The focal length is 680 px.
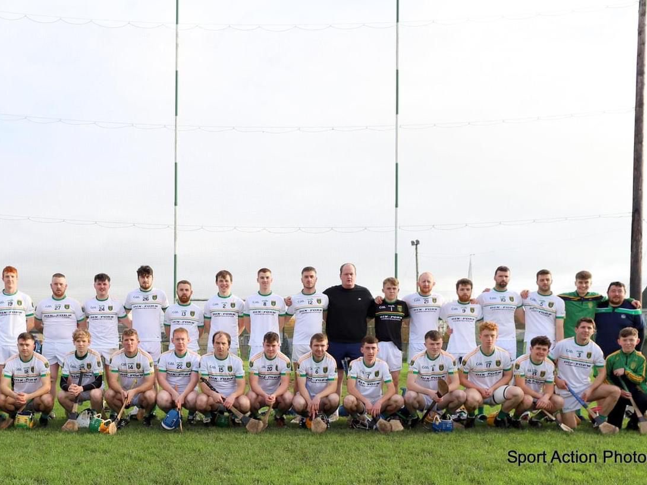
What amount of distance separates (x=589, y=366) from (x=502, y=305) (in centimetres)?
118

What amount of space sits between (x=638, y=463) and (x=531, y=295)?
9.65 feet

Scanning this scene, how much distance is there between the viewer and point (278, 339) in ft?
24.5

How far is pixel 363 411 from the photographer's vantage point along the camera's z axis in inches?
284

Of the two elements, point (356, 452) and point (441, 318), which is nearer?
point (356, 452)

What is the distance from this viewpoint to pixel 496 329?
782cm

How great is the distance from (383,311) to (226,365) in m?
1.93

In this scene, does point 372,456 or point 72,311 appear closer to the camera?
point 372,456

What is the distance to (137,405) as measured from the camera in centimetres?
736

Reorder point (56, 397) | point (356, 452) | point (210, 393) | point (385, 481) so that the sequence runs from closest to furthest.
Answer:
1. point (385, 481)
2. point (356, 452)
3. point (210, 393)
4. point (56, 397)

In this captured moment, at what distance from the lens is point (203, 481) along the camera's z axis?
4.85 metres

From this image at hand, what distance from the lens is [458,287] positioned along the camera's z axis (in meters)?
8.32

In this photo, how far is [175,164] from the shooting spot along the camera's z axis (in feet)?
41.3

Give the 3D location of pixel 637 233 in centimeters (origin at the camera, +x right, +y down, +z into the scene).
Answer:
(540, -15, 1211)

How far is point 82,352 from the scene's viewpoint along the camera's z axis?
738 cm

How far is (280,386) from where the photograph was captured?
7.41m

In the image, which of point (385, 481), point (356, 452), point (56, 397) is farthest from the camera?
point (56, 397)

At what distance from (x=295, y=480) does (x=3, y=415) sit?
13.6 feet

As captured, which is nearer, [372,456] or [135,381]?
[372,456]

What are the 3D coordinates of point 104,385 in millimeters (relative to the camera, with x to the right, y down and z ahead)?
(-3419, 2241, 10332)

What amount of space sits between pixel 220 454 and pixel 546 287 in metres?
4.67

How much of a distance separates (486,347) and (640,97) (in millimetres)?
7361

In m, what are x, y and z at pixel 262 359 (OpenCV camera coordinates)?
(-0.68, 1.30, 7.50)
